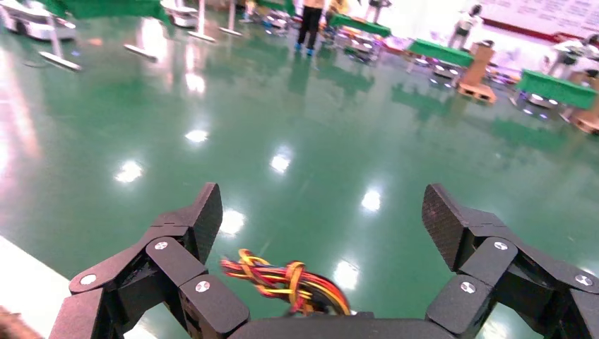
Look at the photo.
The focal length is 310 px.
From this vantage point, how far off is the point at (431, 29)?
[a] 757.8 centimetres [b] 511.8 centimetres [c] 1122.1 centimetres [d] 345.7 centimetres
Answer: b
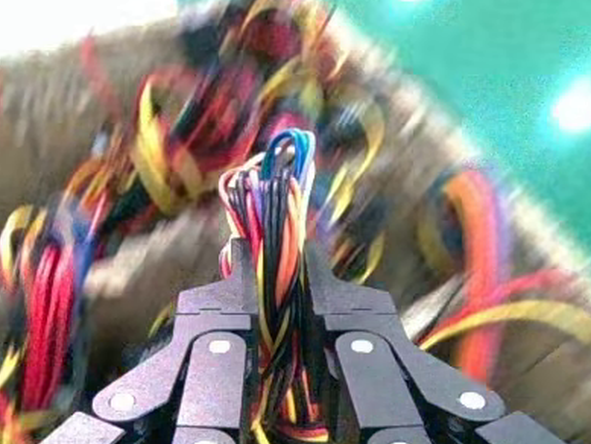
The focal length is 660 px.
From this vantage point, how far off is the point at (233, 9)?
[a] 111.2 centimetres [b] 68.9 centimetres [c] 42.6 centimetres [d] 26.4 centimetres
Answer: d
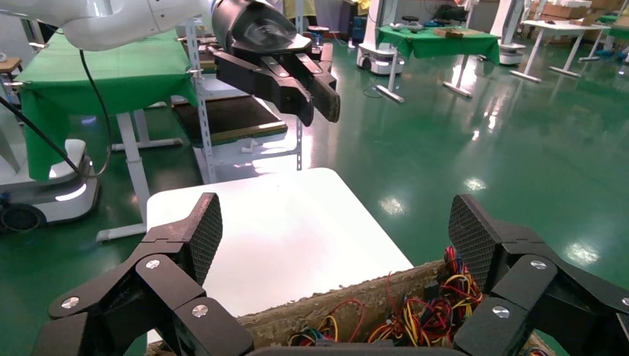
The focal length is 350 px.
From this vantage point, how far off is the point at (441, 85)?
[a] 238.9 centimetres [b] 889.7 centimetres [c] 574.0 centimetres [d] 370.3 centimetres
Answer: d
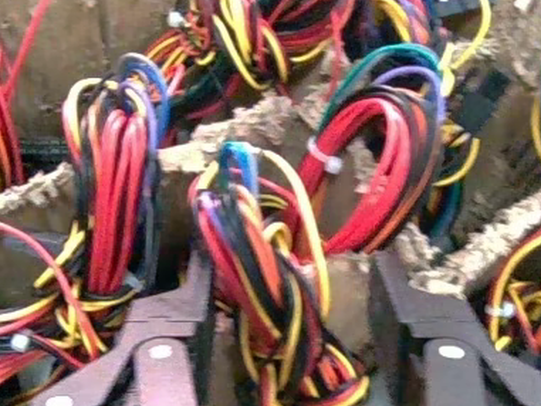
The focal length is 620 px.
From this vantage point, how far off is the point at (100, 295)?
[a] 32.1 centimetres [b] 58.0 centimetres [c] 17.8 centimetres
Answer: c
